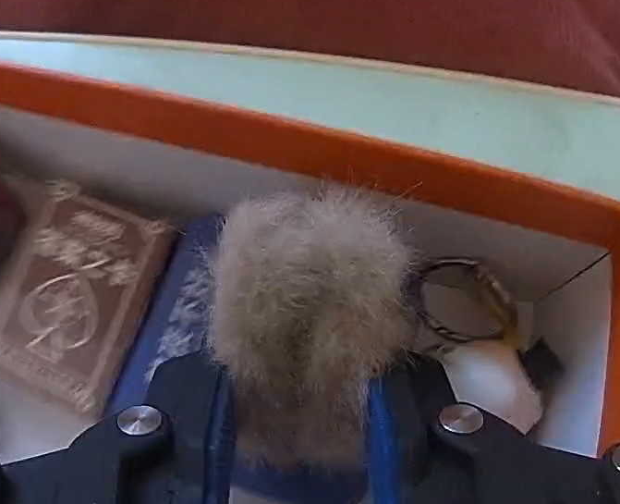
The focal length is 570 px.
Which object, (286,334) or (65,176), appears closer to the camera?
(286,334)

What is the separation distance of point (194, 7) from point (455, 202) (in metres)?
0.11

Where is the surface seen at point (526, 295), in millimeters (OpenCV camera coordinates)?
(59, 13, 148)

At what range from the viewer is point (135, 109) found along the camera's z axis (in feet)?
0.39

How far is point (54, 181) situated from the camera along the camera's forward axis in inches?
5.84

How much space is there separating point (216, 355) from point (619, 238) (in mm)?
95

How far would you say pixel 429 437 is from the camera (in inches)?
3.15

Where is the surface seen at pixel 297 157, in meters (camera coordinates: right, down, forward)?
(-0.003, -0.020, 0.120)

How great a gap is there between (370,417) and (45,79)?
10.0 centimetres

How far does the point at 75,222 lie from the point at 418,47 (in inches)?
4.78

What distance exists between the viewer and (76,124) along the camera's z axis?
12.7 centimetres

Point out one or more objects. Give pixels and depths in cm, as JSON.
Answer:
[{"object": "blue card box", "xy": [167, 322], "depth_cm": 12.9}, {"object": "fur pompom", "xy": [308, 322], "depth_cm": 9.9}]

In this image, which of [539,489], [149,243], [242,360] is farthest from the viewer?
[149,243]

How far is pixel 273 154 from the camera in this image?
0.12 meters

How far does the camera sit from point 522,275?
0.459ft

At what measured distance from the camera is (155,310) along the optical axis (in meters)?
0.13

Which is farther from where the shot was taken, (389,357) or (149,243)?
(149,243)

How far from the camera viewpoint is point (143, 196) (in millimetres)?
144
